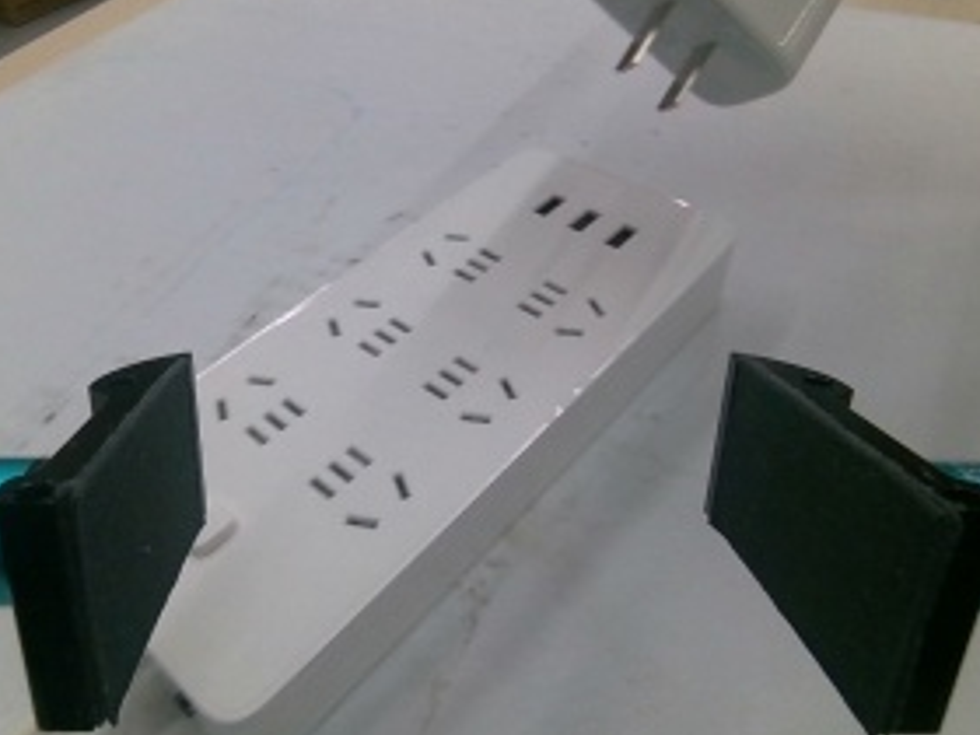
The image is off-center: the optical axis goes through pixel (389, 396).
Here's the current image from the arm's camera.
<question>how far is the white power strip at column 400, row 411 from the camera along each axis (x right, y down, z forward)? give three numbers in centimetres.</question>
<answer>0.3, 0.4, 20.2</answer>
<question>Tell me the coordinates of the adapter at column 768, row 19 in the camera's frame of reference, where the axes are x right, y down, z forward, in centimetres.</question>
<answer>8.1, -8.1, 16.2</answer>
